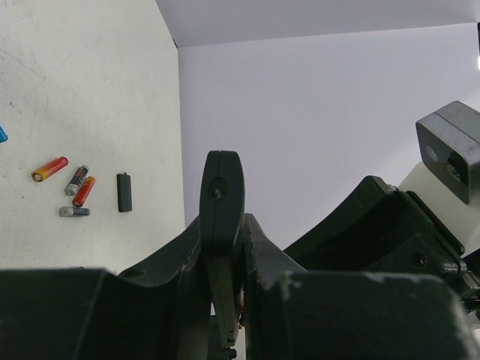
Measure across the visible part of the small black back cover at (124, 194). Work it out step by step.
Actual size ≈ 5.8 cm
Edge pixels: (123, 173), (125, 211)
Size in pixels = sqrt((125 - 123)^2 + (211 - 173)^2) = 38 px
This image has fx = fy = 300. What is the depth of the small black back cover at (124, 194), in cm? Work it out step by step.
Depth = focal length * actual size / size in pixels = 300 * 5.8 / 38 = 45.8 cm
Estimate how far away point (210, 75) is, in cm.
92.0
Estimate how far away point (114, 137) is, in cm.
43.3
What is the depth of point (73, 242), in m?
0.32
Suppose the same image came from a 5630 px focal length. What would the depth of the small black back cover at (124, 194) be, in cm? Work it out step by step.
Depth = focal length * actual size / size in pixels = 5630 * 5.8 / 38 = 859.3 cm
